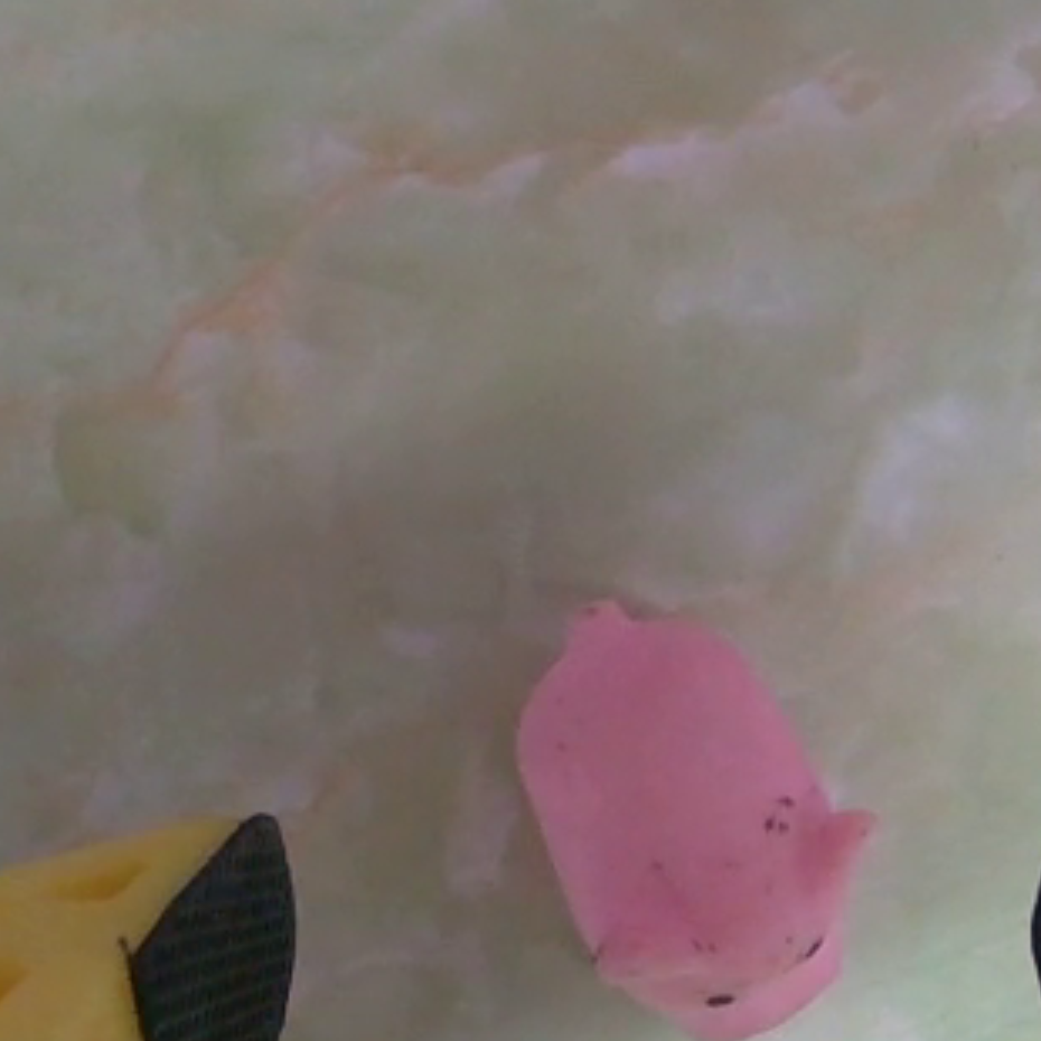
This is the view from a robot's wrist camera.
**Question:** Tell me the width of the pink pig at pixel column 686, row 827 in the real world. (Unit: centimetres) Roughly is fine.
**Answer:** about 3 centimetres

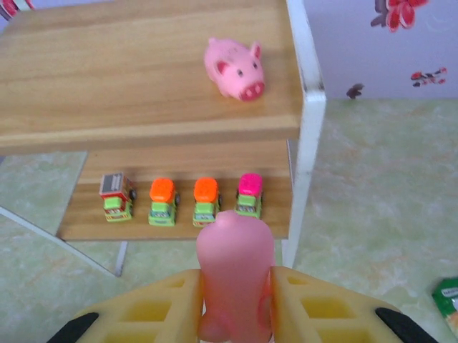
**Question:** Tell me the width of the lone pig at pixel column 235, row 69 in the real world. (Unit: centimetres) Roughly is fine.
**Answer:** about 4 centimetres

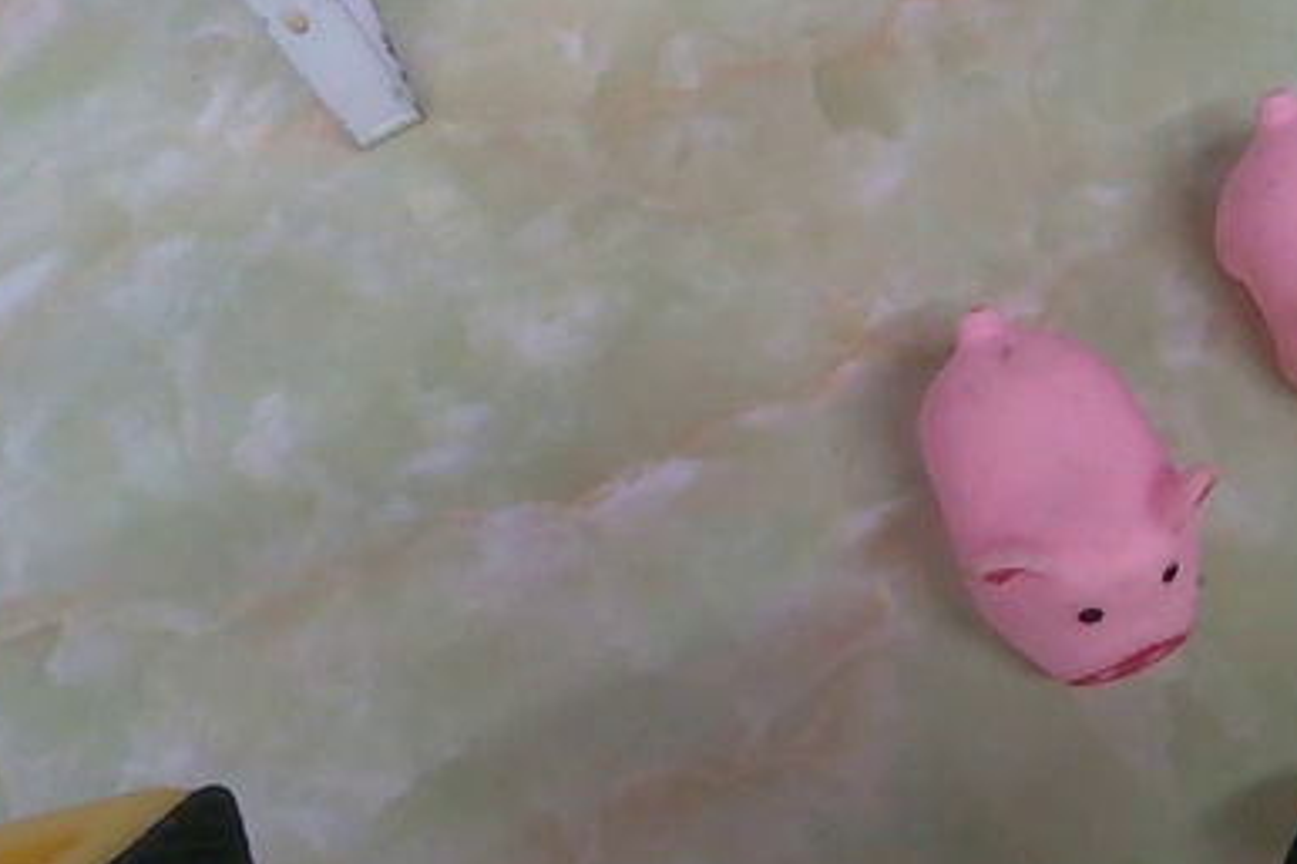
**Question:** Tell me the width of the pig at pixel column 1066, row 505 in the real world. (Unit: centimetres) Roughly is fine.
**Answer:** about 3 centimetres

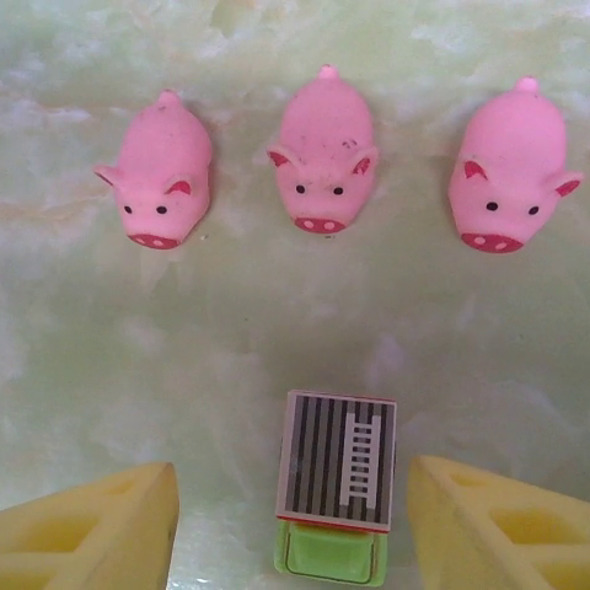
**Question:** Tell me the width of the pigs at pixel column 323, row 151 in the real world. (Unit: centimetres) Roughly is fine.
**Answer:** about 3 centimetres

